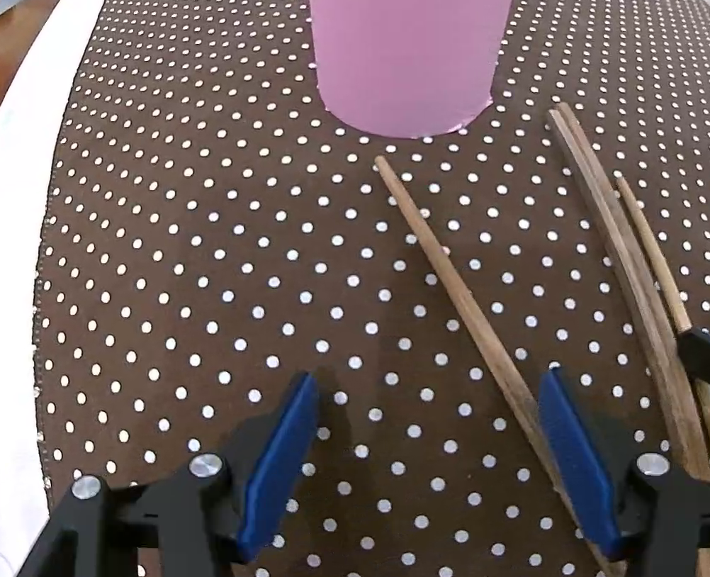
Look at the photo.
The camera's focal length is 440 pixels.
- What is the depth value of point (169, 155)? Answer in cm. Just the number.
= 19.3
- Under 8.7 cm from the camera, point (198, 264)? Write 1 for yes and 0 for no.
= 0
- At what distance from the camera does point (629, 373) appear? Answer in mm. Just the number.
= 138
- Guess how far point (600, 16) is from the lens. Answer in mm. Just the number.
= 223
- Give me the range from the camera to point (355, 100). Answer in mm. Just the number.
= 174
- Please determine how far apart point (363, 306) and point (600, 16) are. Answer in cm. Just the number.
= 26.1
